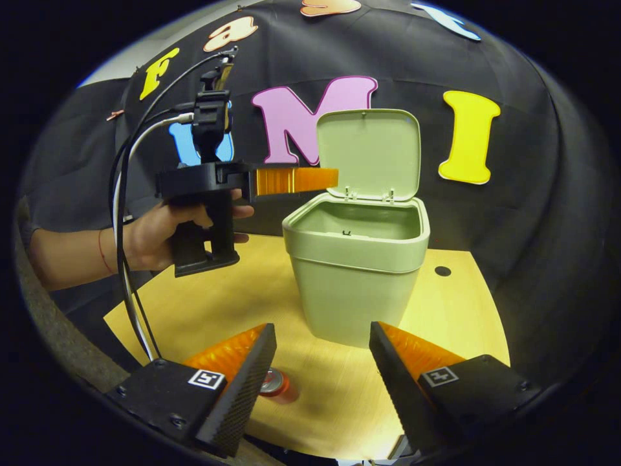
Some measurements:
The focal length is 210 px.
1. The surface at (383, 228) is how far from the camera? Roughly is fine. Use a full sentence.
The estimated depth of the surface at (383, 228) from the camera is 430 mm.
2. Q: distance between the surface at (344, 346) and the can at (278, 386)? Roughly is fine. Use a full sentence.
The surface at (344, 346) and the can at (278, 386) are 188 mm apart.
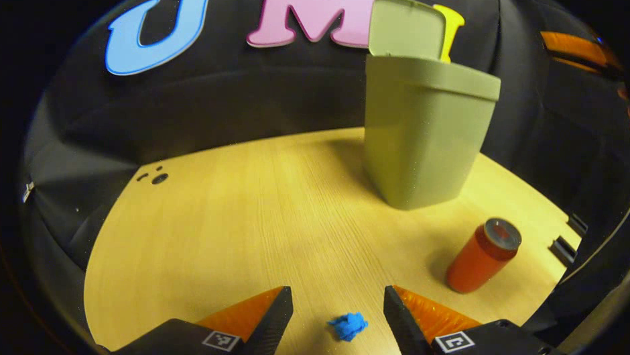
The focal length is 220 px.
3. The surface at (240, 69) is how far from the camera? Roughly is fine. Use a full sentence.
The estimated depth of the surface at (240, 69) from the camera is 417 mm.
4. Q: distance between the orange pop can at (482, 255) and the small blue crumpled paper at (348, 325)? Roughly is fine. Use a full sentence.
The orange pop can at (482, 255) and the small blue crumpled paper at (348, 325) are 160 mm apart.
